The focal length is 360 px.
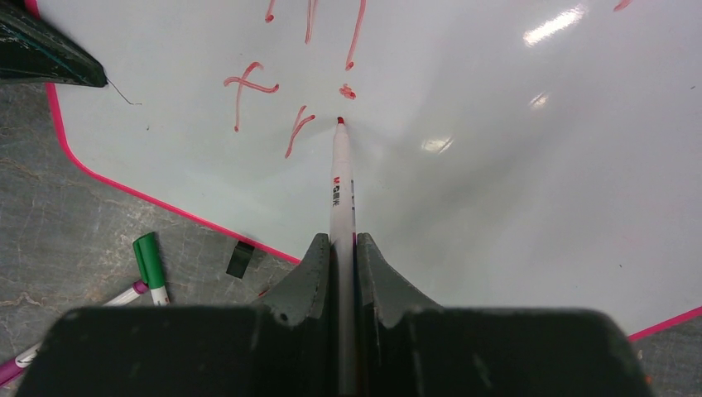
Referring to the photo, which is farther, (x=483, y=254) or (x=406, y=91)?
(x=483, y=254)

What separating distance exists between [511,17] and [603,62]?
1.70 inches

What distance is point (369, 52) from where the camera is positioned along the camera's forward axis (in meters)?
0.16

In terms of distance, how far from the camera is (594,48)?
5.59 inches

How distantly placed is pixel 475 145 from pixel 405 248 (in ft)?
0.29

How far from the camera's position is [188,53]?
0.580 ft

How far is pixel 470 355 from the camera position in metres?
0.03

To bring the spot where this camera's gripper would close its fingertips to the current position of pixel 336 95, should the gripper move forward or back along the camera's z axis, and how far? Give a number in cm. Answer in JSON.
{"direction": "forward", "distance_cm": 2.8}

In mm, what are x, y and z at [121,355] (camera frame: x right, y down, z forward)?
(-20, 13, 30)

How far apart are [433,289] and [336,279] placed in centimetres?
18.3

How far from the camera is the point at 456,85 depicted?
16.3 cm

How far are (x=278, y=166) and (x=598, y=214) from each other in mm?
182

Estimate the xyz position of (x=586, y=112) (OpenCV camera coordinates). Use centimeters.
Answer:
(10.7, -3.9, 16.0)

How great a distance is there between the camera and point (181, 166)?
0.23m

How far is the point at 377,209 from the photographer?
0.22 meters

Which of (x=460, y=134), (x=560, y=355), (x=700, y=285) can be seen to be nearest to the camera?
(x=560, y=355)

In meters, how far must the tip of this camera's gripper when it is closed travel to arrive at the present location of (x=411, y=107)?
0.07

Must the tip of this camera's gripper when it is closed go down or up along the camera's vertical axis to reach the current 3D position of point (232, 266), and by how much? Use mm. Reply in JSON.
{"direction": "down", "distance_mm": 32}

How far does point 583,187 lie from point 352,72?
0.13 meters

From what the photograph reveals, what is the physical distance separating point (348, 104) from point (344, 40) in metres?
0.03

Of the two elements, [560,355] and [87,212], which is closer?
[560,355]

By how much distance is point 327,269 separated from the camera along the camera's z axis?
10.1 cm

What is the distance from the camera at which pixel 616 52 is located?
0.14 meters

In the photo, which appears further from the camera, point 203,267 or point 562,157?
point 203,267

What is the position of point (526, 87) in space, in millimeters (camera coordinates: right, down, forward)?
(78, -50, 157)

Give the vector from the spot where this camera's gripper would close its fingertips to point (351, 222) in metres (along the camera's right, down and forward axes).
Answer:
(0.002, -0.008, -0.010)

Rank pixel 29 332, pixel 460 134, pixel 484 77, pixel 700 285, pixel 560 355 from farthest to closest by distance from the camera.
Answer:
1. pixel 29 332
2. pixel 700 285
3. pixel 460 134
4. pixel 484 77
5. pixel 560 355
